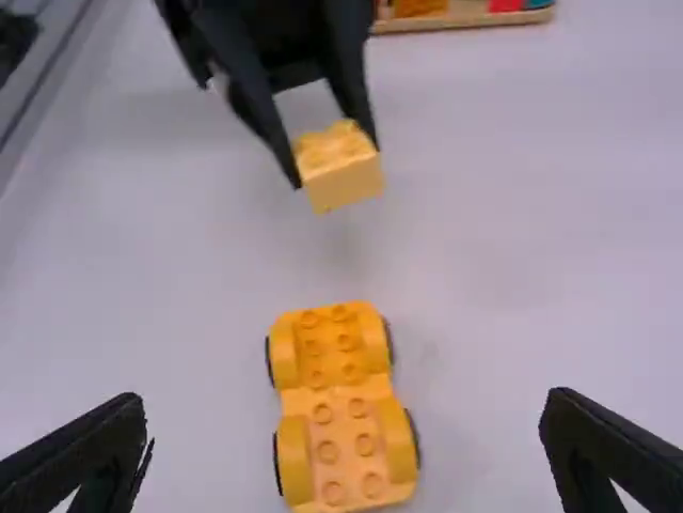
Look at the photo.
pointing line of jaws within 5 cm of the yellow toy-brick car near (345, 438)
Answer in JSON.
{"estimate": false}
